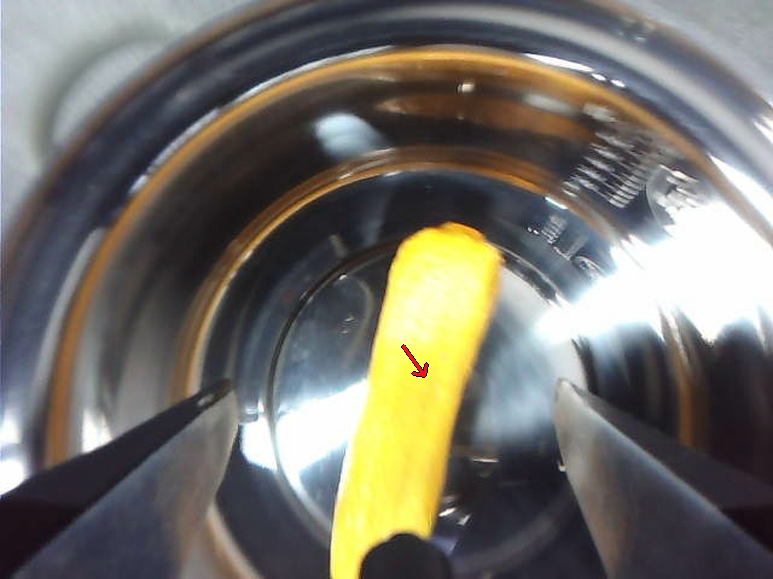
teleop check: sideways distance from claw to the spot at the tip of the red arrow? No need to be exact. Right by 1 cm.
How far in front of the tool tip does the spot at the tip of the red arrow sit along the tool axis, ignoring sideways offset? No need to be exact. Approx. 5 cm.
